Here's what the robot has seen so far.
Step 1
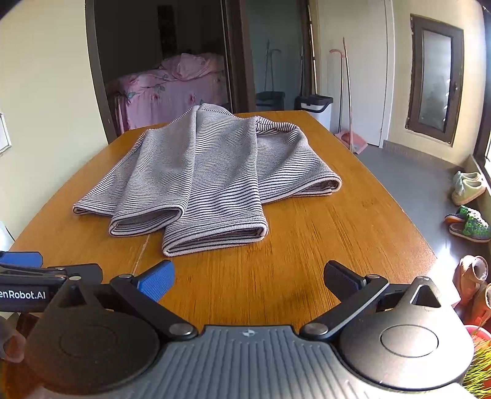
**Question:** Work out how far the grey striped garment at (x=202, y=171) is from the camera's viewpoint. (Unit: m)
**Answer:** Approx. 0.273 m.

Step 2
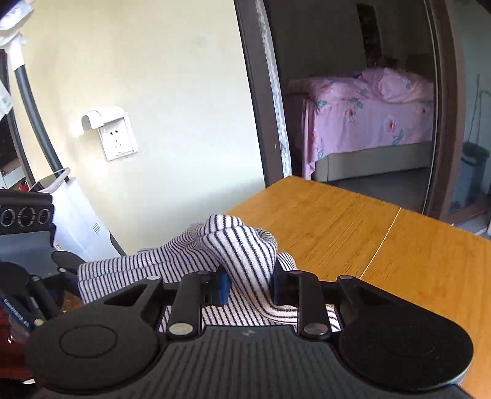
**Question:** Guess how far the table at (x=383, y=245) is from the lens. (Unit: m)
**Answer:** Approx. 0.277 m.

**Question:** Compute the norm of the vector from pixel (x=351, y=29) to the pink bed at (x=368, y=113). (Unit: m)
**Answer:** Approx. 2.427 m.

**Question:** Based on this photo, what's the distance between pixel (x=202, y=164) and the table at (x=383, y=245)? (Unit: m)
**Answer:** Approx. 0.446 m.

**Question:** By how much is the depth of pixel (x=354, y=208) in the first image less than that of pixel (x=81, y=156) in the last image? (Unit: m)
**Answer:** 0.289 m.

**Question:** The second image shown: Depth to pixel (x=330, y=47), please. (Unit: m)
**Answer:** Approx. 2.397 m.

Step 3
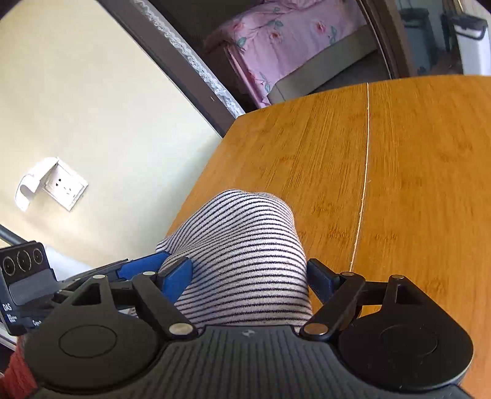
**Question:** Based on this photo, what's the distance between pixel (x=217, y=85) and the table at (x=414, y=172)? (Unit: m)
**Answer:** Approx. 0.741 m.

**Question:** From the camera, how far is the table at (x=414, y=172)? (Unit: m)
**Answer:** Approx. 0.164 m.

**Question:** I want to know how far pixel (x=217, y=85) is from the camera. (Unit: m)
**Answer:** Approx. 0.724 m.

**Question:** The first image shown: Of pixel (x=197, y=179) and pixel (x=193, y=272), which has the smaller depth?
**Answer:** Pixel (x=193, y=272).

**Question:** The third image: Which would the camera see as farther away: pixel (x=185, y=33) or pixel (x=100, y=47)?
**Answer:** Pixel (x=185, y=33).

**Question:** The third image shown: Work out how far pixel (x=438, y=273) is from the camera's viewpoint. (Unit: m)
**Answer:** Approx. 0.113 m.

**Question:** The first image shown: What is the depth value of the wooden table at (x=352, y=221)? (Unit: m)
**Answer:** Approx. 0.199 m.

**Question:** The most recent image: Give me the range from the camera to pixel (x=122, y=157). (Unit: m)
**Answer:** Approx. 0.442 m.

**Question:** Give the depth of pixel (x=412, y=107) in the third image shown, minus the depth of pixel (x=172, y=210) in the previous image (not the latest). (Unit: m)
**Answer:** -0.413 m.

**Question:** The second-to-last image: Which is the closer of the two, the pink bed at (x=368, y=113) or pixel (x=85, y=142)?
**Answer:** Pixel (x=85, y=142).

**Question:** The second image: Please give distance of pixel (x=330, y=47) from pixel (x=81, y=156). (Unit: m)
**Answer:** Approx. 3.209 m.

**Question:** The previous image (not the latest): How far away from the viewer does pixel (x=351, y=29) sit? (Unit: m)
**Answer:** Approx. 2.237 m.

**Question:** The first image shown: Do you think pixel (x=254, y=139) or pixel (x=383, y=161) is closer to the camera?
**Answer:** Pixel (x=254, y=139).

